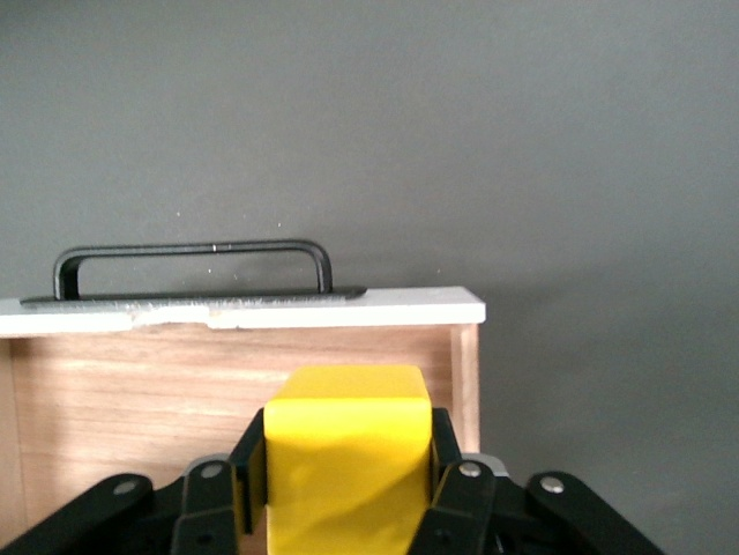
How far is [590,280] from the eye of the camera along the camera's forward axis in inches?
15.90

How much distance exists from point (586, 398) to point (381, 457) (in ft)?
1.157

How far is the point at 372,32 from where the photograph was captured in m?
0.384

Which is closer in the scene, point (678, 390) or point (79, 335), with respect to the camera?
point (79, 335)

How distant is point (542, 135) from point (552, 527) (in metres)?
0.360

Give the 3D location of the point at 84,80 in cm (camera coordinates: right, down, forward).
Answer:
(-25.8, -17.9, 39.7)

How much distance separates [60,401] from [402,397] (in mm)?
286

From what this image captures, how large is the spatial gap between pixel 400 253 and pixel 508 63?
0.621ft

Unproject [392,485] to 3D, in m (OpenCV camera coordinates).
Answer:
(0.006, 0.061, 0.132)

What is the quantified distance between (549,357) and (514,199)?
150mm

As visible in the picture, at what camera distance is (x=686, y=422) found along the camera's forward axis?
0.417 metres

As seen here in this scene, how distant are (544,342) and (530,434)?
0.090 meters

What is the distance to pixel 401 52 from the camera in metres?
0.386

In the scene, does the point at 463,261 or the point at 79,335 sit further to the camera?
the point at 463,261

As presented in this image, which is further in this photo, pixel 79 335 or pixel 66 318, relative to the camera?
pixel 79 335

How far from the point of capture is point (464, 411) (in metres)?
0.241

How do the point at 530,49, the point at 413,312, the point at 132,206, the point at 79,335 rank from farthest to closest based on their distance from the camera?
the point at 132,206 > the point at 530,49 > the point at 79,335 > the point at 413,312

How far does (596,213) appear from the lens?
1.301 feet

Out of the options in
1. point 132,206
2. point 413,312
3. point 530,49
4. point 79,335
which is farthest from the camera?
point 132,206

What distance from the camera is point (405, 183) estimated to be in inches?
15.72

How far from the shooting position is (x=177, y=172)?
40.5cm

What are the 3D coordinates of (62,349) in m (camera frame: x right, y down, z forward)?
(-0.211, 0.048, 0.301)

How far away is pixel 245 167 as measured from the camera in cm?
40.2
